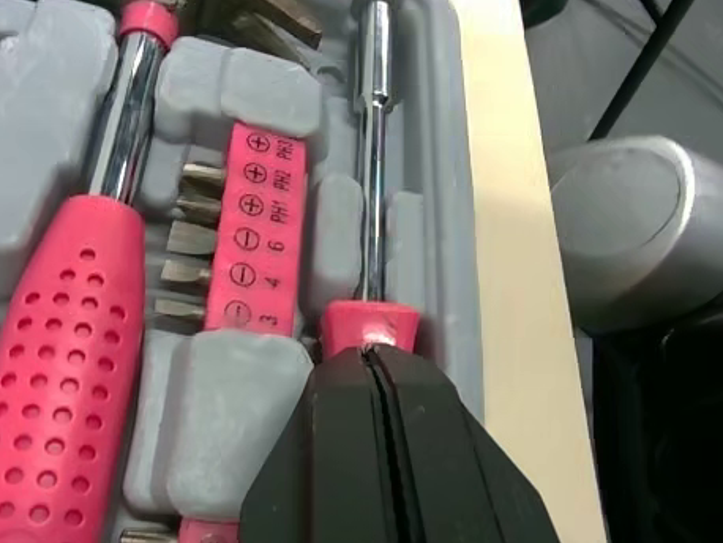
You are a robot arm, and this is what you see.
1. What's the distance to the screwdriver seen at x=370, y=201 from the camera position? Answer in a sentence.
The distance between the lens and the screwdriver seen at x=370, y=201 is 13.0 cm.
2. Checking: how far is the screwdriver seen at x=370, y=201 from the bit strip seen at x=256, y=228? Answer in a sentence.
The distance from the screwdriver seen at x=370, y=201 to the bit strip seen at x=256, y=228 is 2.7 cm.
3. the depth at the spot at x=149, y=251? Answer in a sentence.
Along the camera's viewing axis, the spot at x=149, y=251 is 11.6 cm out.
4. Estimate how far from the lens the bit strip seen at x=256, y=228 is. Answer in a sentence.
The camera is separated from the bit strip seen at x=256, y=228 by 11.5 cm.
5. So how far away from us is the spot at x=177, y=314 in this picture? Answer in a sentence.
The camera sees the spot at x=177, y=314 at a depth of 10.7 cm.
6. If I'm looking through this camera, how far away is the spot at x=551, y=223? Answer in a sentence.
In camera coordinates, the spot at x=551, y=223 has a depth of 16.6 cm.
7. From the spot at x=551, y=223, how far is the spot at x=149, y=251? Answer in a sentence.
Measured in 3D, the distance from the spot at x=551, y=223 to the spot at x=149, y=251 is 10.3 cm.
